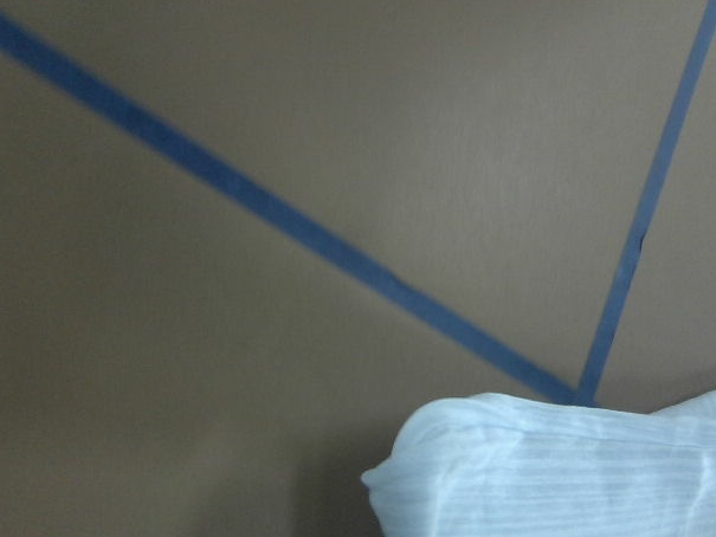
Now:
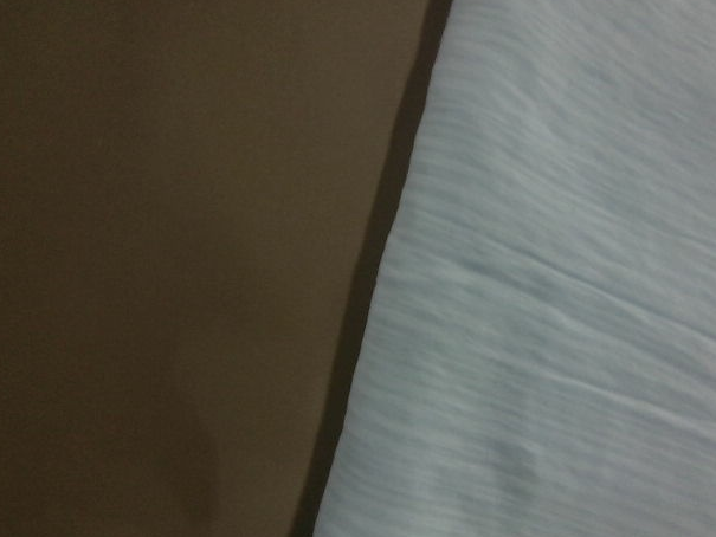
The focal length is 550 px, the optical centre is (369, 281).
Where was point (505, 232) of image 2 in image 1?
out of view
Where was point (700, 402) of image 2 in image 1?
out of view
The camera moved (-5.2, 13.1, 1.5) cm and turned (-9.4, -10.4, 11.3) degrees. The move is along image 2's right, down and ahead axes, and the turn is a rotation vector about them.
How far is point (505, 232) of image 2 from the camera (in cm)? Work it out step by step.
Same point in image 1: out of view, so can't triangulate
Estimated depth ≈ 17.2 cm
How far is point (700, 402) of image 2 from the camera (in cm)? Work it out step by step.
Same point in image 1: out of view, so can't triangulate
Estimated depth ≈ 18.3 cm
